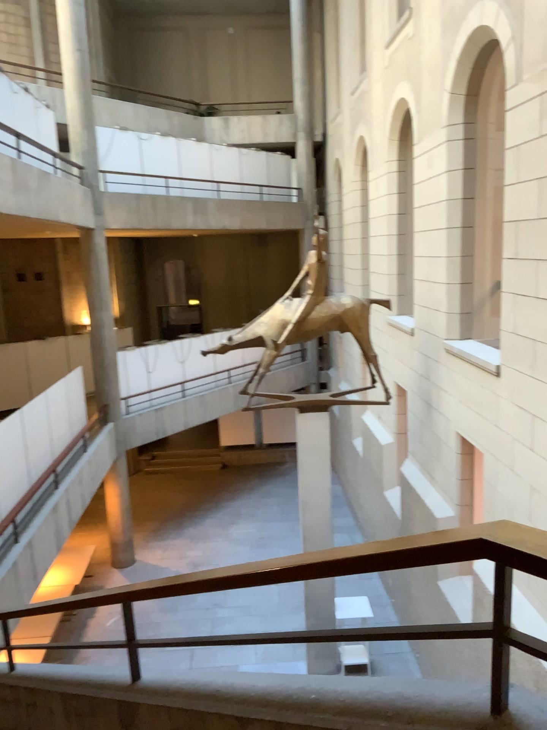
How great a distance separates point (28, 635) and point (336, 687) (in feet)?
8.10

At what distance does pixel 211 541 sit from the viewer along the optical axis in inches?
93.3

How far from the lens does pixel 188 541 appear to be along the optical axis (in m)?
2.45

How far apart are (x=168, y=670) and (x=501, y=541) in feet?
6.62

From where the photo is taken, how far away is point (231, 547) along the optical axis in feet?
7.42

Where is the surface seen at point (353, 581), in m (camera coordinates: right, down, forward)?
(0.24, 0.66, 1.79)

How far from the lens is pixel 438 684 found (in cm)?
161

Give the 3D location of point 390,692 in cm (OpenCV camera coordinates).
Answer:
(31, 89, 161)

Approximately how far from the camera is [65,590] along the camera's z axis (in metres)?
3.21

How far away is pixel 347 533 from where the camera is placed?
2.01m

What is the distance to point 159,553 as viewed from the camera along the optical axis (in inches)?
97.1

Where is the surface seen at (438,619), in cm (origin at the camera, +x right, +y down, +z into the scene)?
(44, 69, 160)

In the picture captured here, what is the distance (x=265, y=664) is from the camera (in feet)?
7.00

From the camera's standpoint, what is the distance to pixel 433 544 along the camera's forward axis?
1.42 metres
